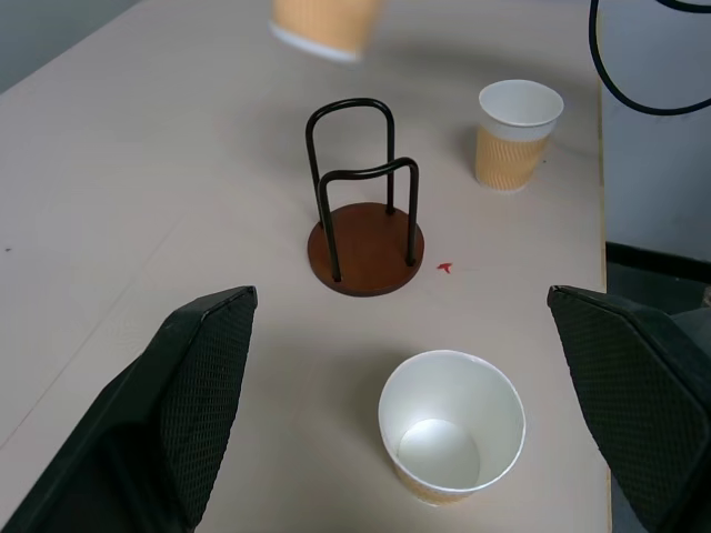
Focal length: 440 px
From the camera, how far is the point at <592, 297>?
88 millimeters
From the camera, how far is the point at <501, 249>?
387 millimeters
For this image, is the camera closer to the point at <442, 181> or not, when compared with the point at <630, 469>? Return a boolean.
false
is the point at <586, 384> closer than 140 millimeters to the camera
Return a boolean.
true
